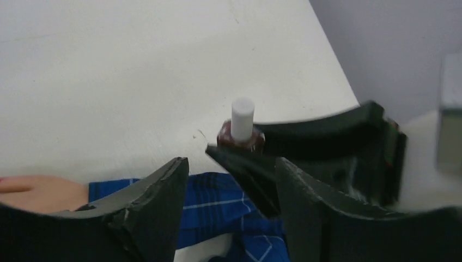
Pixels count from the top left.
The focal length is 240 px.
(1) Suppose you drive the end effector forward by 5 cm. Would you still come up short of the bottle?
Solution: No
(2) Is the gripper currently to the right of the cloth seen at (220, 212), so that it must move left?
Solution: Yes
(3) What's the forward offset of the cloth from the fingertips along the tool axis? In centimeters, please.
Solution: Approximately 4.8 cm
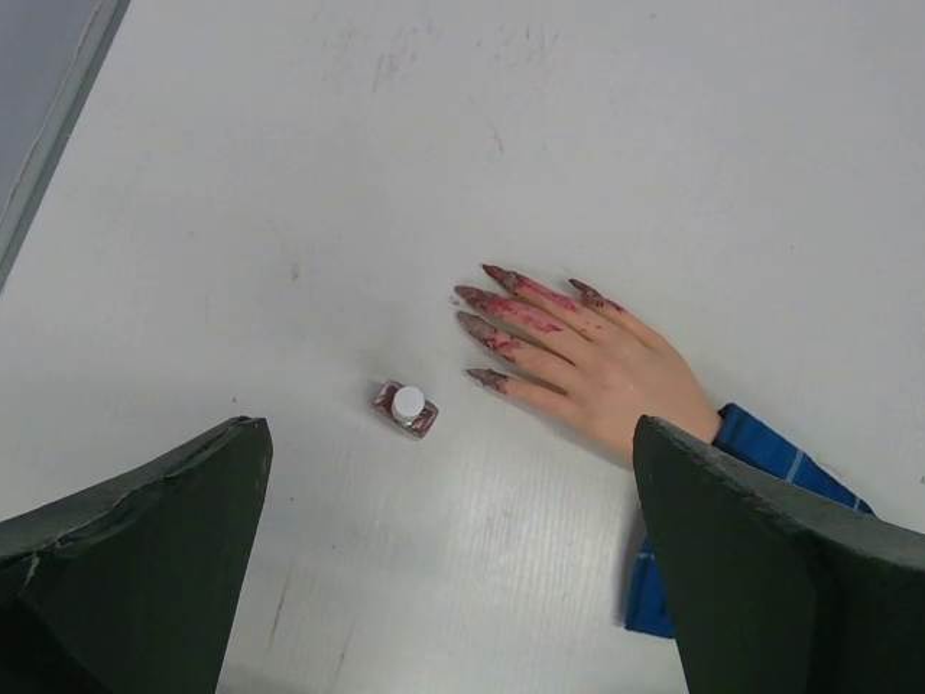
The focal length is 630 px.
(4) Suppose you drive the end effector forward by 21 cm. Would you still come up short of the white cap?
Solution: No
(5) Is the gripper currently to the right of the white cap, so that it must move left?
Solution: Yes
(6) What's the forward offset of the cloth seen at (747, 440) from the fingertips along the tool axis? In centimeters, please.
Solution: Approximately 10.8 cm
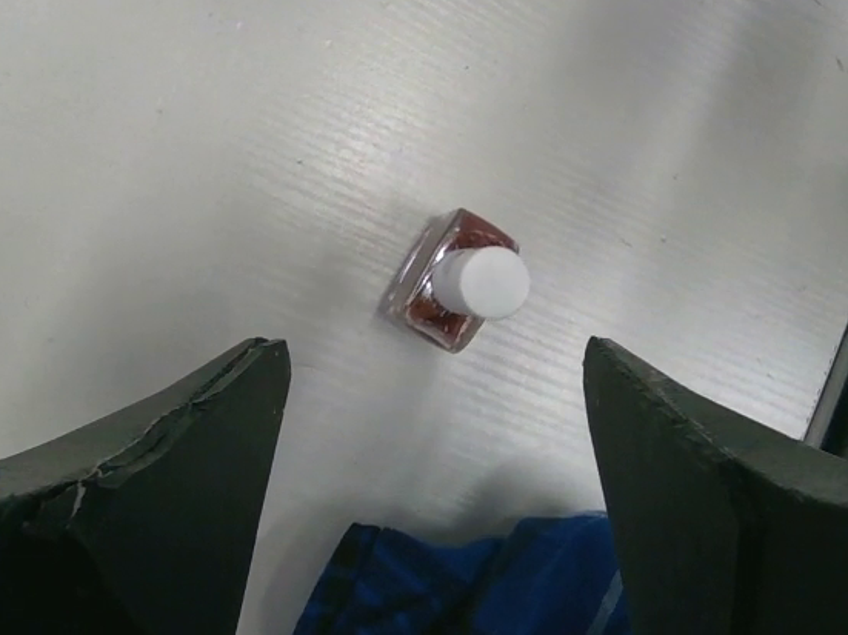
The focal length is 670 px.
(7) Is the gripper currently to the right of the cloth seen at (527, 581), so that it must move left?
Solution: No
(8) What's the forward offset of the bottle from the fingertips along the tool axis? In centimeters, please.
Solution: Approximately 0.8 cm
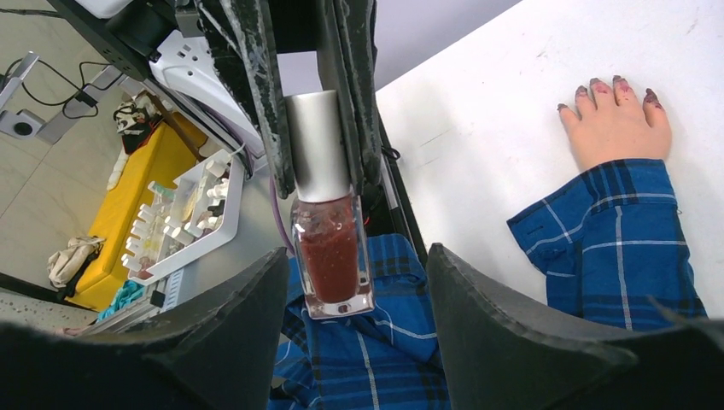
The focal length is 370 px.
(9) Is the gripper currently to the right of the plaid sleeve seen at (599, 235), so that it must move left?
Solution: No
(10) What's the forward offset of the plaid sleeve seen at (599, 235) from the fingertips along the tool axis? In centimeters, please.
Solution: Approximately 9.8 cm
